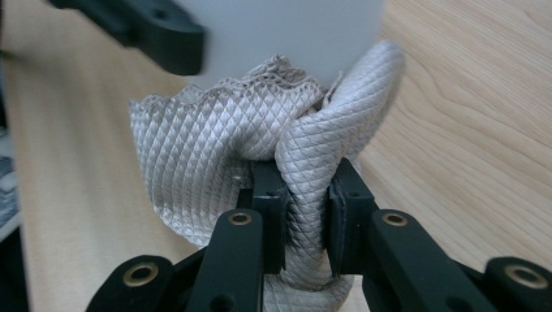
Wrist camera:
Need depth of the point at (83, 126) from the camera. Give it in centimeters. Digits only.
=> 19.3
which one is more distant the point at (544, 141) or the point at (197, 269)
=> point at (544, 141)
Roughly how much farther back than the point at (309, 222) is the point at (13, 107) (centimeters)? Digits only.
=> 12.7
